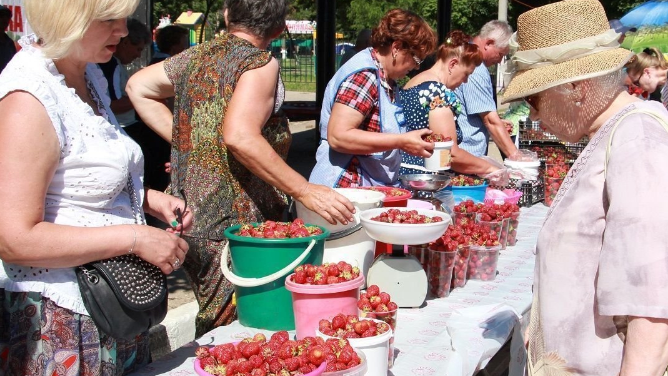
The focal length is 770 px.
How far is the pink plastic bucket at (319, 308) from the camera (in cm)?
233.0
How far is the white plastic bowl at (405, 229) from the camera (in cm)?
277.0
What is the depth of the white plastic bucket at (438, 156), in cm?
399.9
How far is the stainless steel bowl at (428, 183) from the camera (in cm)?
388.5
